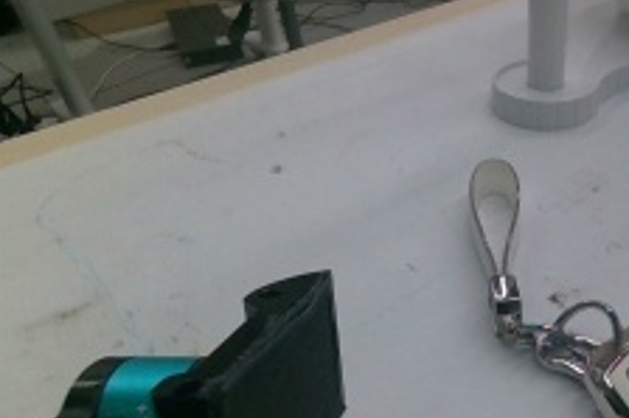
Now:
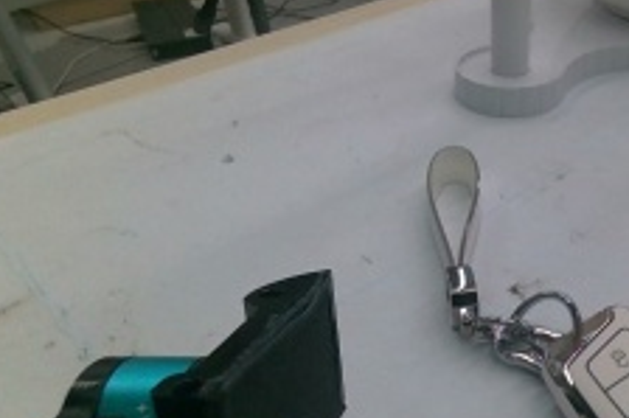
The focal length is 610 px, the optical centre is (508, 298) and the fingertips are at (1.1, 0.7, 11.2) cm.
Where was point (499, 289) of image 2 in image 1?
[539, 297]
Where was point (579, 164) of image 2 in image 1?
[614, 176]
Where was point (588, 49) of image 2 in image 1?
[621, 63]
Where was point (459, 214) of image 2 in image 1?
[500, 224]
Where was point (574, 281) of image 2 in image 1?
[612, 291]
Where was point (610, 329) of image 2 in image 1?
out of view
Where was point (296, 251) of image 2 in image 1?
[343, 258]
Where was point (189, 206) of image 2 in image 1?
[241, 214]
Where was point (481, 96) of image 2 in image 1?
[518, 110]
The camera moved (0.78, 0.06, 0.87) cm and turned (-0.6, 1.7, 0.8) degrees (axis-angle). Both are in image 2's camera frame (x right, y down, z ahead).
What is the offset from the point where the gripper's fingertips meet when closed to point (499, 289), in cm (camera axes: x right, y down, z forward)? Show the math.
Same point in image 1: (539, 297)
Lens distortion: small
With the camera's turn undone = (539, 297) rotated by (0.6, -1.7, -0.8) degrees = (521, 290)
Shift in x = 521 - 499 = 22 px
Pixels from centre = 521 - 508 = 13 px
Depth = (focal length · move right - pixels from centre · move ahead) / shift = (610 · 0.78 - 13 · 0.87) / 22 = (475.8 - 11.31) / 22 = 464.49 / 22 = 21.1 cm
Right of the camera = (x - centre x) · depth / focal length = (499 - 508) · 21.1 / 610 = -0.3 cm
Down from the camera = (y - centre y) · depth / focal length = (289 - 298) · 21.1 / 610 = -0.3 cm
From the fingertips = (right, down, depth) - fingertips = (-0.3, -0.3, 21.1) - (1.1, 0.7, 11.2) = (-1.4, -1.0, 9.9) cm
Between the fingers? no
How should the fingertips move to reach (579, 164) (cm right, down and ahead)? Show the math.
Same point in image 1: (614, 176)
Lens distortion: small
With the camera's turn undone = (614, 176) rotated by (0.6, -1.7, -0.8) degrees = (594, 169)
Shift in x = 594 - 579 = 15 px
Pixels from centre = 594 - 508 = 86 px
Depth = (focal length · move right - pixels from centre · move ahead) / shift = (610 · 0.78 - 86 · 0.87) / 15 = (475.8 - 74.82) / 15 = 400.98 / 15 = 26.7 cm
Right of the camera = (x - centre x) · depth / focal length = (579 - 508) · 26.7 / 610 = 3.1 cm
Down from the camera = (y - centre y) · depth / focal length = (164 - 298) · 26.7 / 610 = -5.9 cm
From the fingertips = (right, down, depth) - fingertips = (3.1, -5.9, 26.7) - (1.1, 0.7, 11.2) = (2.0, -6.6, 15.5) cm
Between the fingers? no
